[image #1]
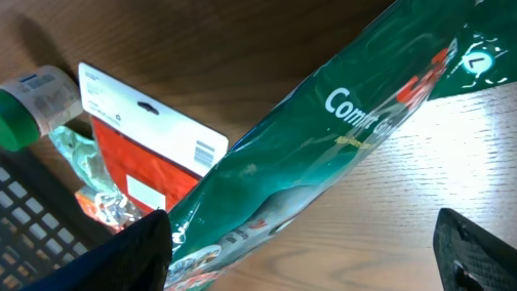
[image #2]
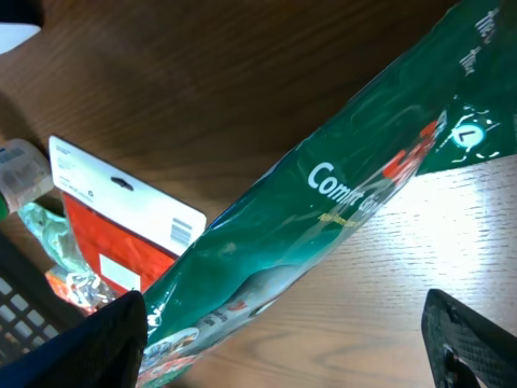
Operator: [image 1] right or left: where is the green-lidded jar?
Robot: left
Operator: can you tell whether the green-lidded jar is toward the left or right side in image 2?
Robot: left
